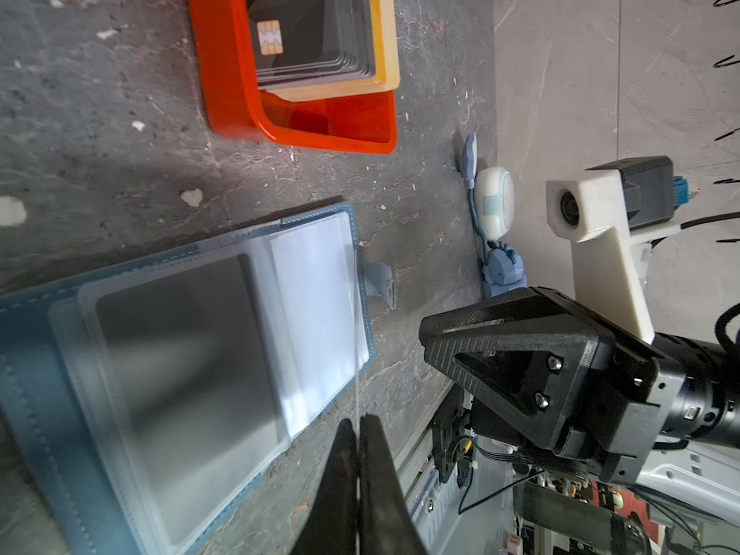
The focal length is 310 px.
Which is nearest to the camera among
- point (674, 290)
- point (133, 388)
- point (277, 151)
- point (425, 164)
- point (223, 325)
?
point (133, 388)

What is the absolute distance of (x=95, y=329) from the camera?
0.09 metres

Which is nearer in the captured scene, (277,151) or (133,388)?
(133,388)

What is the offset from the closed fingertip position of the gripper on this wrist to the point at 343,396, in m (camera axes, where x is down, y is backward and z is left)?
(0.025, -0.107, 0.014)

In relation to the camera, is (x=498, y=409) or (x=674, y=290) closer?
(x=498, y=409)

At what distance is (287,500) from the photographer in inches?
6.54

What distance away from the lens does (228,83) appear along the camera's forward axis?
99 mm

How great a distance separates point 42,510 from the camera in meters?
0.09

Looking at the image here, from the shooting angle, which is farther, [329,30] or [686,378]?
[686,378]

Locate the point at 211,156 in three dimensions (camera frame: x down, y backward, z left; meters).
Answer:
(-0.047, -0.123, 0.065)

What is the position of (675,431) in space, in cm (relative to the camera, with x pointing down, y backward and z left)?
(7.9, -18.1, -16.8)

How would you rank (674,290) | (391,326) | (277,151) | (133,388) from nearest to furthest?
(133,388), (277,151), (391,326), (674,290)

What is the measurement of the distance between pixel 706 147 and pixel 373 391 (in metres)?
0.60

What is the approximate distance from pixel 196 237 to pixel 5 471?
0.258 feet

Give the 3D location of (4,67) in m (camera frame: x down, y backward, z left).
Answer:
(-0.051, -0.076, 0.096)

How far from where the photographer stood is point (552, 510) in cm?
71.3

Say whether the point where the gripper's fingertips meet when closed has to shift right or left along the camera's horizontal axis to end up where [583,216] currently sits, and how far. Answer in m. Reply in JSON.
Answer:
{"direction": "right", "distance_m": 0.109}

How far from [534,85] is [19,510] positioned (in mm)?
731

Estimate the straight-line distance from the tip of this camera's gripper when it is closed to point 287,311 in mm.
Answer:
73

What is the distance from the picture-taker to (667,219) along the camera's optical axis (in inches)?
6.19

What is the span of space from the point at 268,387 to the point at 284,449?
0.04 m

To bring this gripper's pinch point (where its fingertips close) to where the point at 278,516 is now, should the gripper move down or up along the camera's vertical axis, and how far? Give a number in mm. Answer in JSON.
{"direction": "down", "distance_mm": 66}

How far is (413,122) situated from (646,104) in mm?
470

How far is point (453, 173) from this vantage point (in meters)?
0.37

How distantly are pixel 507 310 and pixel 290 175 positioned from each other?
0.15 m

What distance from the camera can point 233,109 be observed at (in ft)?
0.33

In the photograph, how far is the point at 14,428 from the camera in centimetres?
7.9
